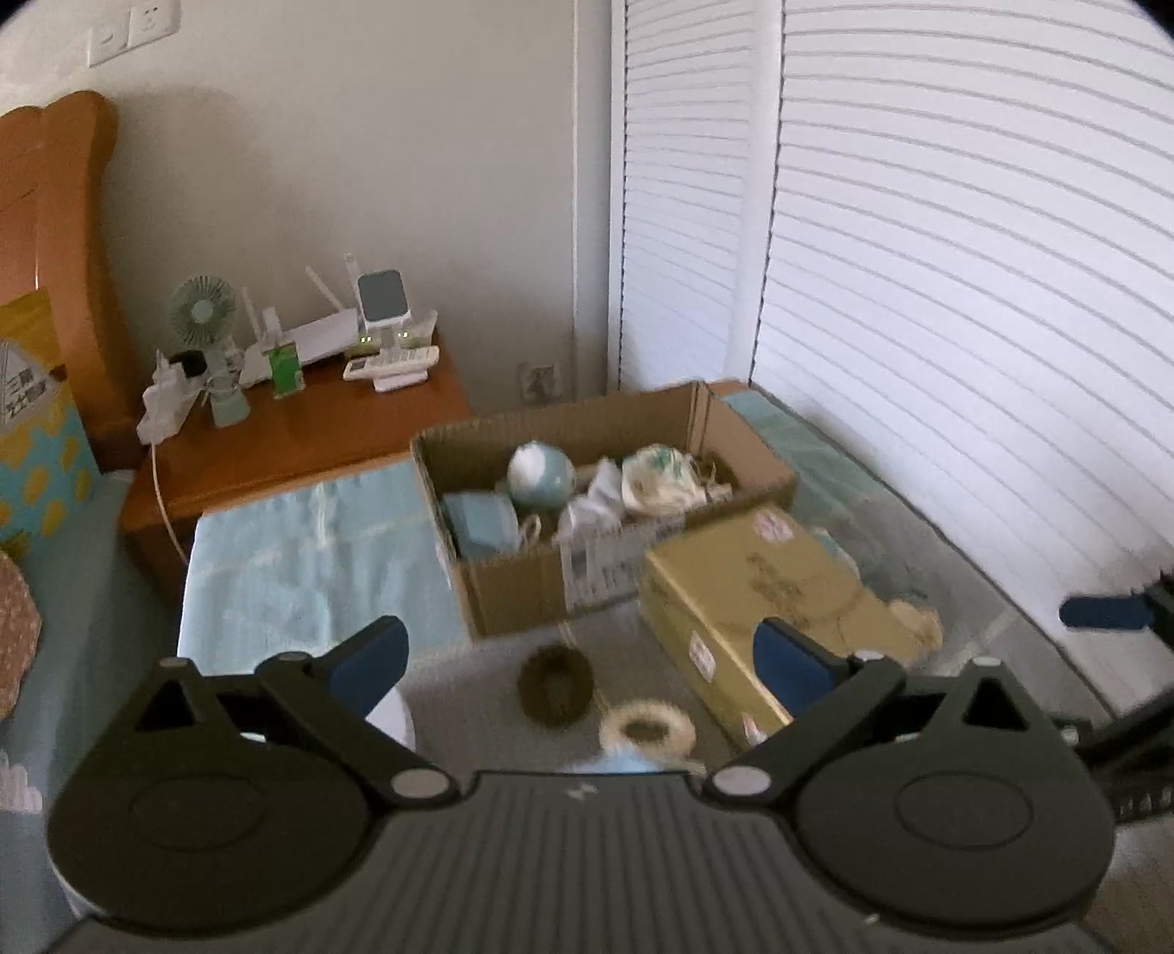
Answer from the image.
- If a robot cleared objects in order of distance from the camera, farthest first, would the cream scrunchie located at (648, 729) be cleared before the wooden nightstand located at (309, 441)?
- No.
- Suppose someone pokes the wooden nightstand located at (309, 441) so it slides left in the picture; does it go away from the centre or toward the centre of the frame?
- Away from the centre.
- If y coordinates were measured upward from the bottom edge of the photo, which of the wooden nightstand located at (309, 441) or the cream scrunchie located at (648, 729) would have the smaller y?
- The cream scrunchie.
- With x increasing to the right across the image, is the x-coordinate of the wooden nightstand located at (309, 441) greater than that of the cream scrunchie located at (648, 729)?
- No.
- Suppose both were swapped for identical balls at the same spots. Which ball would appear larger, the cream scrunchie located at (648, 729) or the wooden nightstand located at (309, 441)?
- The cream scrunchie.
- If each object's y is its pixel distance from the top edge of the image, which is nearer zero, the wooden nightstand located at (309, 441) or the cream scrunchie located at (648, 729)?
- The wooden nightstand.
